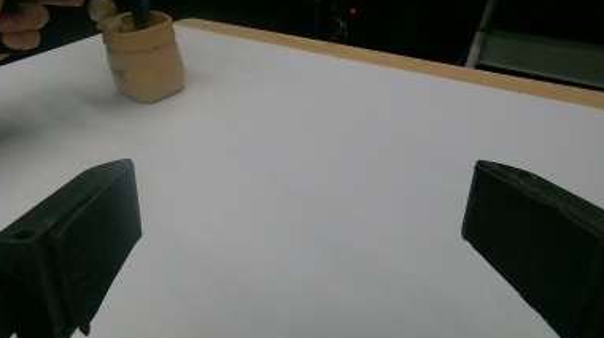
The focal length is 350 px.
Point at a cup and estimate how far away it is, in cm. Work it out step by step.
Pixel: (142, 51)
Edge pixels: (108, 65), (176, 48)
Apparent size = sqrt((176 - 108)^2 + (65 - 48)^2) = 70 px
Physical size ≈ 7.3 cm
Distance from the camera = focal length * physical size / apparent size = 350 * 7.3 / 70 = 36.5 cm
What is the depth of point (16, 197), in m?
0.255
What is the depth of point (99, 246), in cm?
7.2
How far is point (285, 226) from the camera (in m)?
0.221
